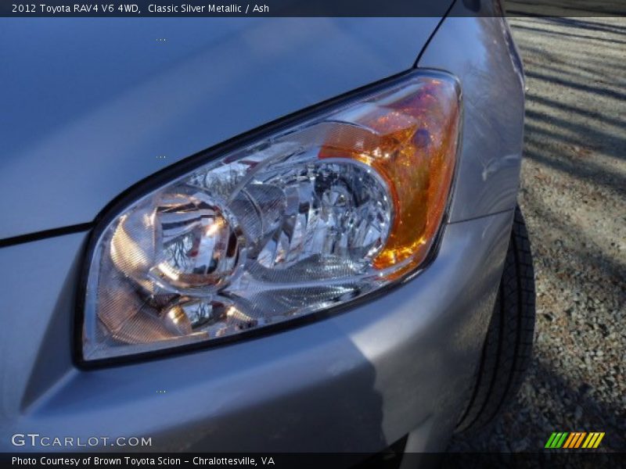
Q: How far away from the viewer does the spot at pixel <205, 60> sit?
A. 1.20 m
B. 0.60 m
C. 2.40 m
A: A
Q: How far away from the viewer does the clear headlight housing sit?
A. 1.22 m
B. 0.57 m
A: A
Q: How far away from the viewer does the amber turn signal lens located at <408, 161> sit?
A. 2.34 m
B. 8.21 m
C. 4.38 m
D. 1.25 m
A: D
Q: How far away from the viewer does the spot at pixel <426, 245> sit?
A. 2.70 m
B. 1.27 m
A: B
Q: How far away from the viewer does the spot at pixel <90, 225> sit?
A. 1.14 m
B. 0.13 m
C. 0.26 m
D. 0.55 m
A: A
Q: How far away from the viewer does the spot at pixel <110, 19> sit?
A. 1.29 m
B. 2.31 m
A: A
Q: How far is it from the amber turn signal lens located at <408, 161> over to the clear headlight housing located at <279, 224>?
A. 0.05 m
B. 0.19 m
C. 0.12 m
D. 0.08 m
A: B
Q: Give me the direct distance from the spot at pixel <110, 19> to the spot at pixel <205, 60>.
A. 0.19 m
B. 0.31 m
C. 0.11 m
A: A
